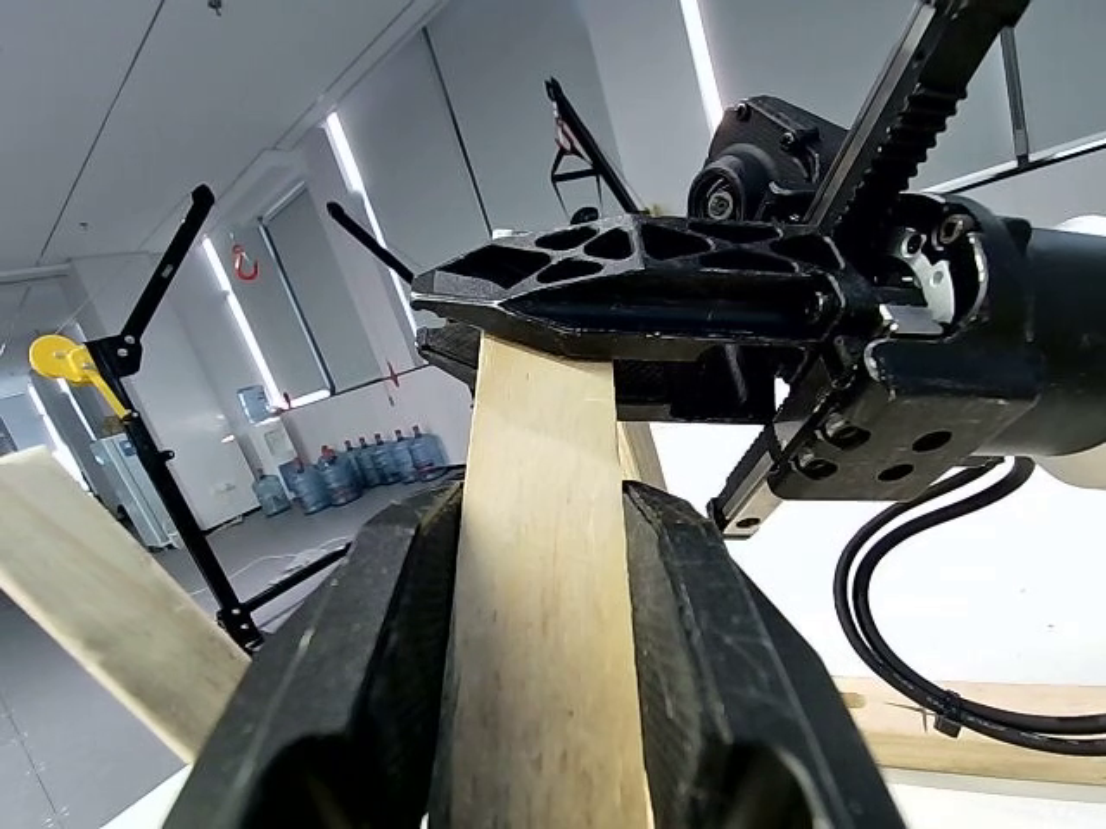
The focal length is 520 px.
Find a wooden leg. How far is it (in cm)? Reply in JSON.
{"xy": [543, 734], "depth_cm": 7.2}
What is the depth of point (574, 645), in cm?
7.7
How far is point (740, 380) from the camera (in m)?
0.130
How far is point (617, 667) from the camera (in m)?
0.076
